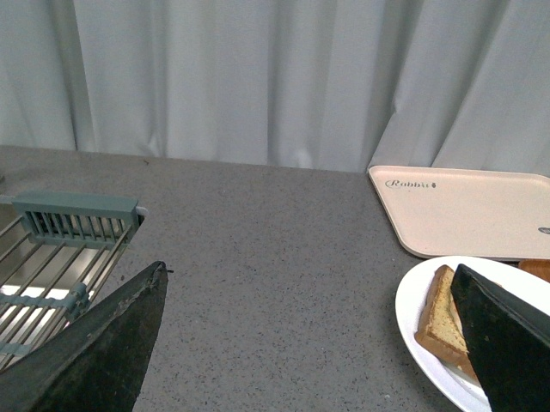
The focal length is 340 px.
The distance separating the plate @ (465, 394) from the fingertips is 0.299 meters.
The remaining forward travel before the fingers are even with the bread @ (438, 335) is 0.145 meters.
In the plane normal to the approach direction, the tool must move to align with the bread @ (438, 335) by 0.148 meters right and 0.197 meters down.
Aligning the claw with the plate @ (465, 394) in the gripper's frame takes 0.163 meters right and 0.227 meters down.
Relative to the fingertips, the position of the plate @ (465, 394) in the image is lower.
